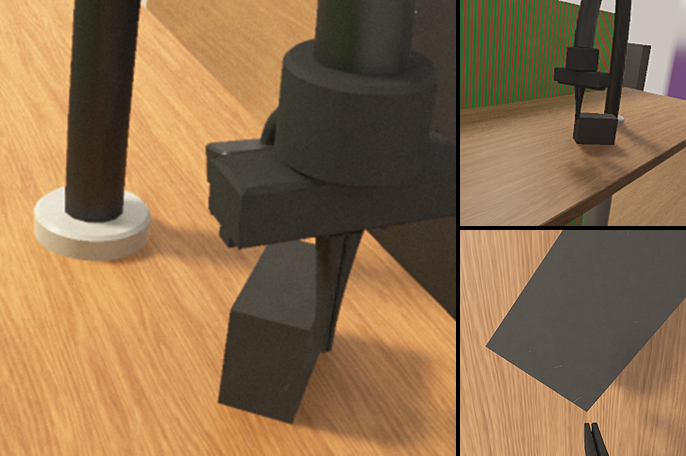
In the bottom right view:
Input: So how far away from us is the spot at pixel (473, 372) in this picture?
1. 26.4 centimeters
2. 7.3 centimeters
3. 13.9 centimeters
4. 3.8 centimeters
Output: 3
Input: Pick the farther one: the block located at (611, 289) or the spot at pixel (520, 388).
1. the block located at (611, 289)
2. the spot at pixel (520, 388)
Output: 2
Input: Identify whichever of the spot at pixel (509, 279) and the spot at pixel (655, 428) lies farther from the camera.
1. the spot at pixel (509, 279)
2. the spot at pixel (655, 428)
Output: 2
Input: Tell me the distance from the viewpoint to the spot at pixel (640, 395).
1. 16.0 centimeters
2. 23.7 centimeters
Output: 1
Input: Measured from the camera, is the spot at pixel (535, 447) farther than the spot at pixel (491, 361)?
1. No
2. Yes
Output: 2
